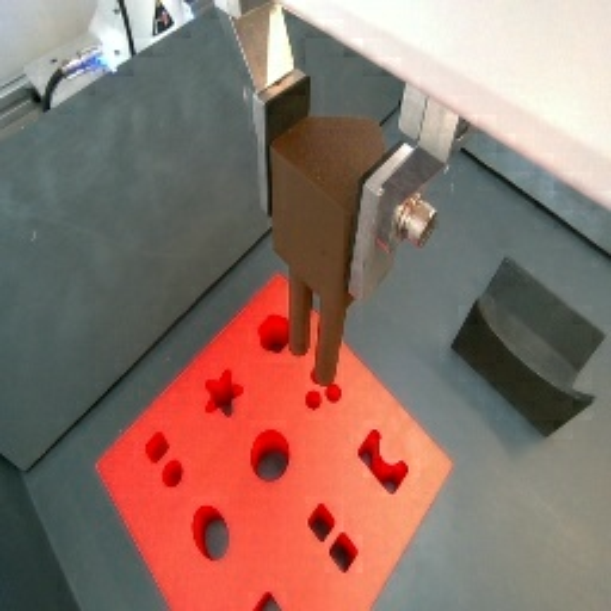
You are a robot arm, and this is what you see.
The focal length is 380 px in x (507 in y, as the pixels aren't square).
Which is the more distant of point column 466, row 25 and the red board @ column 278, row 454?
red board @ column 278, row 454
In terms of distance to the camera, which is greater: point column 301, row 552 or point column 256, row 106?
point column 301, row 552
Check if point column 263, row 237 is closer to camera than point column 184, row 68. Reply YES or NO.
NO
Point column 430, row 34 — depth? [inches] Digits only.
3
